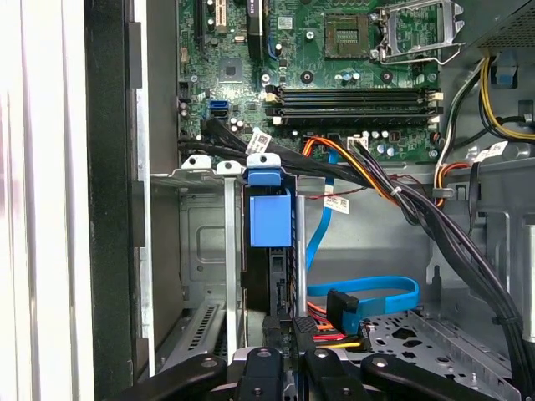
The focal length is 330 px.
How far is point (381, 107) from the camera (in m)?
0.305
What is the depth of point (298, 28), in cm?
31.0
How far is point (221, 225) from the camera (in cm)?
32.3
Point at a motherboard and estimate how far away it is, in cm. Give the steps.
Position in the image: (285, 68)
Edge pixels: (179, 78), (438, 82)
Apparent size = sqrt((438 - 179)^2 + (82 - 78)^2) = 259 px
Real size ≈ 24.3 cm
Distance from the camera = focal length * real size / apparent size = 330 * 24.3 / 259 = 31.0 cm
